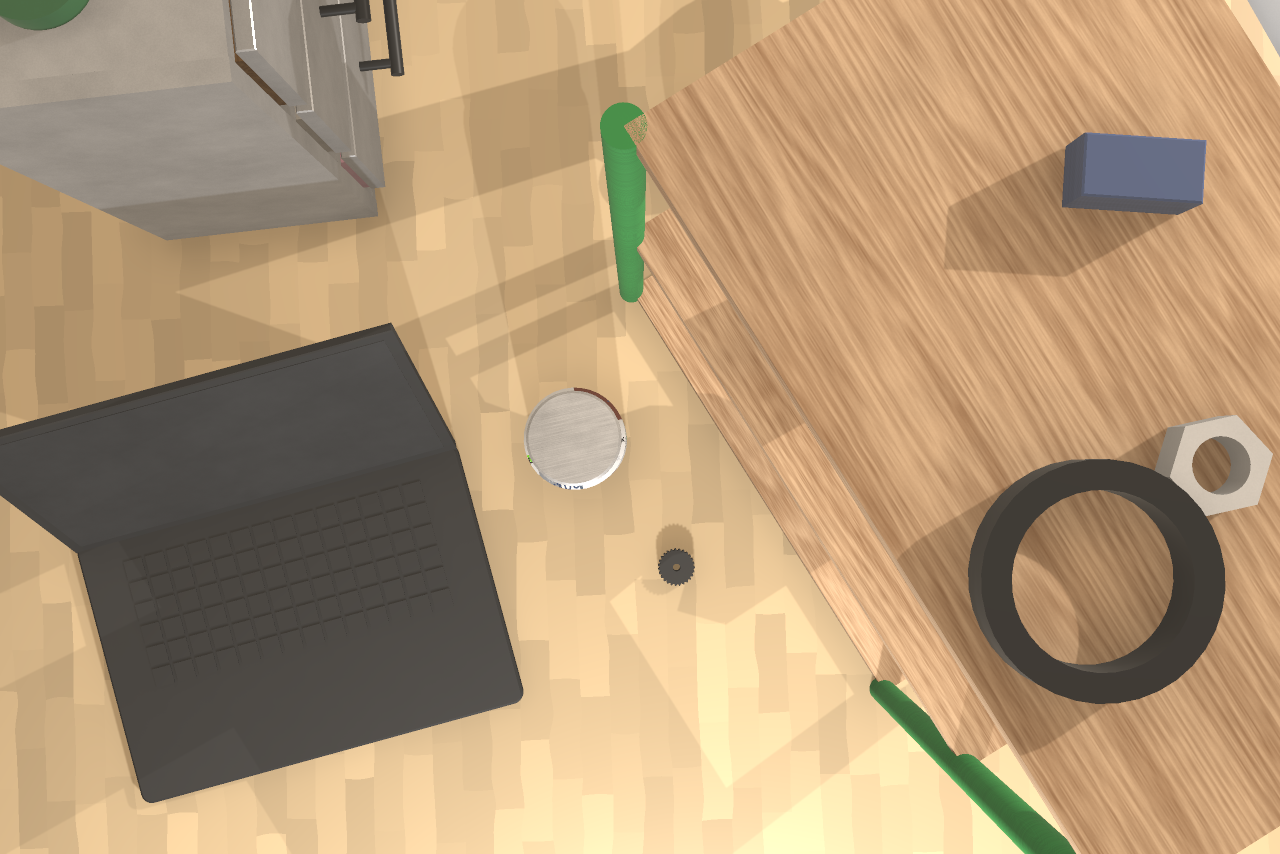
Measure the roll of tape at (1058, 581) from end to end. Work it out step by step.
Real size: about 10.5 cm
Endpoints: (968, 581), (1224, 581)
Size in pixels = 1224 - 968 = 256 px
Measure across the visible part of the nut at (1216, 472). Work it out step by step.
Real size: about 4.0 cm
Endpoints: (1204, 419), (1225, 511)
Size in pixels = sqrt((1225 - 1204)^2 + (511 - 419)^2) = 94 px
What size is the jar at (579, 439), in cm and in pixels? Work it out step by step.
Real size: about 7.9 cm
Endpoints: (524, 439), (626, 439)
Size in pixels = 626 - 524 = 102 px
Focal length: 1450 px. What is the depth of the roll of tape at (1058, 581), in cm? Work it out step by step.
Depth = focal length * real size / size in pixels = 1450 * 10.5 / 256 = 59.5 cm
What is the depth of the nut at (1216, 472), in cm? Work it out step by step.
Depth = focal length * real size / size in pixels = 1450 * 4.0 / 94 = 61.7 cm
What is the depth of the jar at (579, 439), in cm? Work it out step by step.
Depth = focal length * real size / size in pixels = 1450 * 7.9 / 102 = 112.3 cm
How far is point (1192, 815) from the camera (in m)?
0.623
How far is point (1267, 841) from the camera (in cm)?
124.7
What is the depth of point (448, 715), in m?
1.237
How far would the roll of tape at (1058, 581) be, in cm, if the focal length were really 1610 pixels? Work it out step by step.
Depth = focal length * real size / size in pixels = 1610 * 10.5 / 256 = 66.0 cm
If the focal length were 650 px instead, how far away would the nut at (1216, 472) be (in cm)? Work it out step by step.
Depth = focal length * real size / size in pixels = 650 * 4.0 / 94 = 27.7 cm
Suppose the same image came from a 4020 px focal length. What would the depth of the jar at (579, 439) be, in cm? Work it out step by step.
Depth = focal length * real size / size in pixels = 4020 * 7.9 / 102 = 311.4 cm
